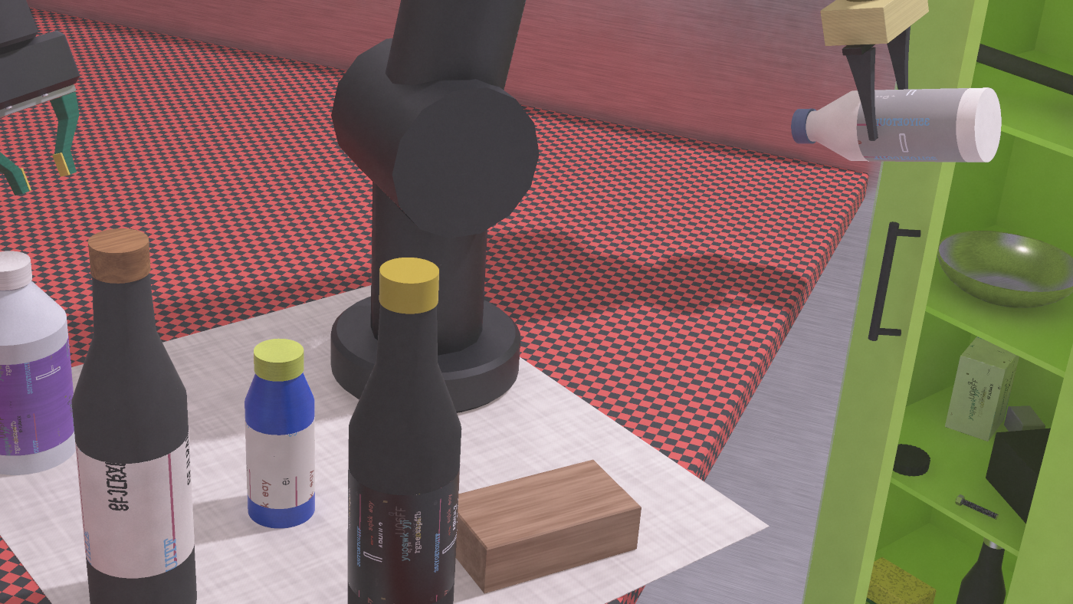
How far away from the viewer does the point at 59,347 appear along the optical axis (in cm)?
95.2

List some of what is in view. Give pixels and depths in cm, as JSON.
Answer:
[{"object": "bottle", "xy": [404, 454], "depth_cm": 76.4}]

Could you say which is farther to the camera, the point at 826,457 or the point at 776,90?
the point at 826,457

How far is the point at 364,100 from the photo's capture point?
101.7 centimetres

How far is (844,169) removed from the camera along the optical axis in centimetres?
155.4

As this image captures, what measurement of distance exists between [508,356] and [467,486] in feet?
0.422

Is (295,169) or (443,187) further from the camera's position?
(295,169)

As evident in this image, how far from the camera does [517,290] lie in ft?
4.120

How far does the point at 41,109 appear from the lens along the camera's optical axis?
1.564 meters

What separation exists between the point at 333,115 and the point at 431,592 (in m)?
0.393

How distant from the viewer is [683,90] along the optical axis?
1591 mm

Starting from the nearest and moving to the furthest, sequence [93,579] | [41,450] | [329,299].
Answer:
1. [93,579]
2. [41,450]
3. [329,299]

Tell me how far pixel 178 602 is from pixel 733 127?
3.026 ft

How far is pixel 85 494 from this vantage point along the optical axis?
0.805 m

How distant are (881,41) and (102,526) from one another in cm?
69.6

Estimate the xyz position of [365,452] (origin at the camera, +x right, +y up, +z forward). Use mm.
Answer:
(-89, -78, 771)

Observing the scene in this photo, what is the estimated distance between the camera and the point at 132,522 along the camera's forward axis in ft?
2.631

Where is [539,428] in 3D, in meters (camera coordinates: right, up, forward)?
(0.002, -0.090, 1.060)
